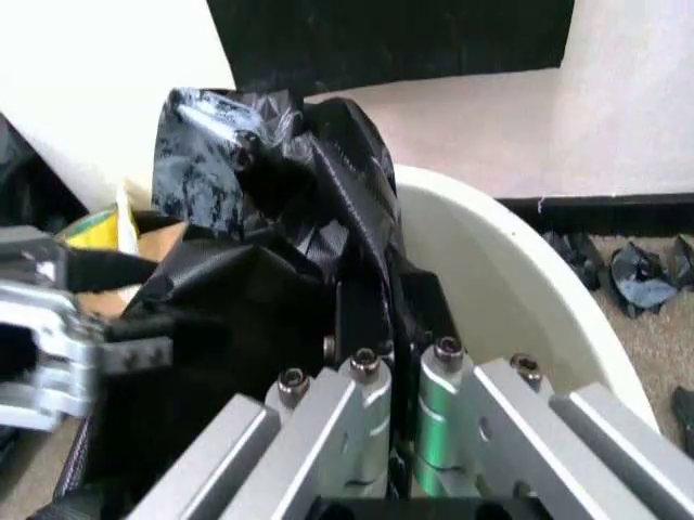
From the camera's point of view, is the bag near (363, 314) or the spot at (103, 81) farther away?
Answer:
spot at (103, 81)
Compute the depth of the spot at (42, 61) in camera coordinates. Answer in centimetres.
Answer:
45.2
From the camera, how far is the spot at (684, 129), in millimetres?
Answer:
332
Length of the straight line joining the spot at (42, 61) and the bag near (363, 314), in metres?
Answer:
0.563
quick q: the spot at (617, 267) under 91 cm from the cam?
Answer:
Yes
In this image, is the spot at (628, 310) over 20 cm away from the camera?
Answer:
Yes
